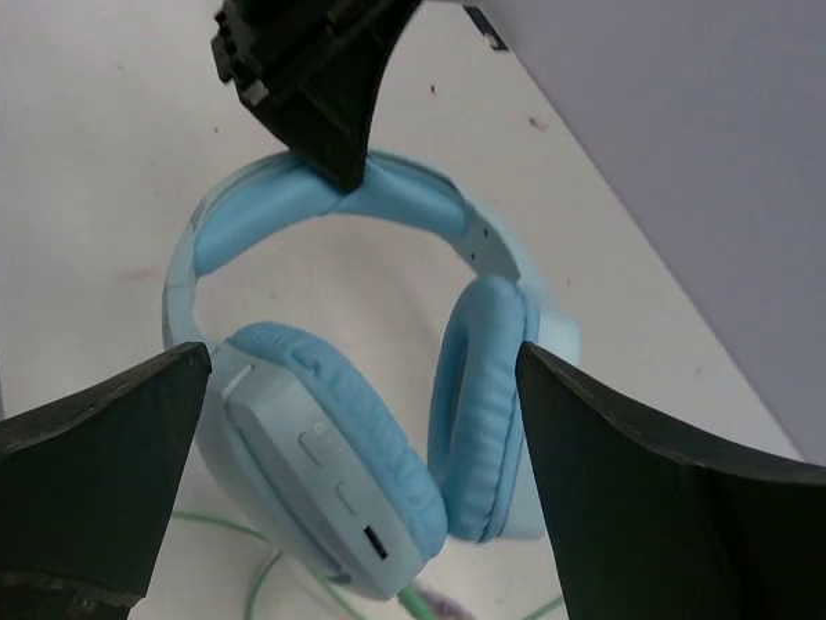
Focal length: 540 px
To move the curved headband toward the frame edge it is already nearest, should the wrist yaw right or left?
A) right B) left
A
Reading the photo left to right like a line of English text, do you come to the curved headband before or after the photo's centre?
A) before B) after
A
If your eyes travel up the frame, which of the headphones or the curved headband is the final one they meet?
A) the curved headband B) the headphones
A
